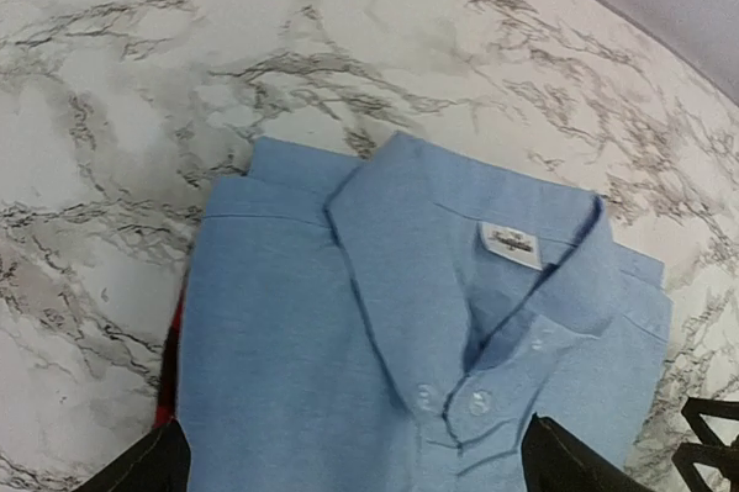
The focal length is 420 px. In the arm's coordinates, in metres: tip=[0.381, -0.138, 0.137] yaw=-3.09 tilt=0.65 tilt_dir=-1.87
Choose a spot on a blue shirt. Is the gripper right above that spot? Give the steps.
Blue shirt: pixel (370, 358)
Going straight down, the gripper lands at: (313, 394)
Gap right in the picture ≈ 0.024 m
Gap up in the picture ≈ 0.015 m
Picture right, in the arm's axes = (cos(yaw), sin(yaw)) = (cos(-3.09), sin(-3.09)) = (-0.999, -0.052)
Picture up, in the arm's axes = (-sin(yaw), cos(yaw)) = (0.052, -0.999)
Move = gap right × picture right + gap up × picture up = 0.024 × (-0.999, -0.052) + 0.015 × (0.052, -0.999) = (-0.023, -0.016) m
New position = tip + move = (0.381, -0.138) + (-0.023, -0.016) = (0.358, -0.154) m
Length of the move = √((-0.023)² + (-0.016)²) = 0.028 m
Lined up (within 0.02 m)? 0.028 ≥ 0.02, so no
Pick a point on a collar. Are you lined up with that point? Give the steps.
Collar: pixel (384, 212)
Going straight down, the gripper lands at: (313, 394)
Gap right in the picture ≈ 0.029 m
Gap up in the picture ≈ 0.075 m
Picture right, in the arm's axes = (cos(yaw), sin(yaw)) = (cos(-3.09), sin(-3.09)) = (-0.999, -0.052)
Picture up, in the arm's axes = (-sin(yaw), cos(yaw)) = (0.052, -0.999)
Move = gap right × picture right + gap up × picture up = 0.029 × (-0.999, -0.052) + 0.075 × (0.052, -0.999) = (-0.025, -0.076) m
New position = tip + move = (0.381, -0.138) + (-0.025, -0.076) = (0.356, -0.214) m
Length of the move = √((-0.025)² + (-0.076)²) = 0.080 m
Lined up (within 0.02 m)? 0.080 ≥ 0.02, so no
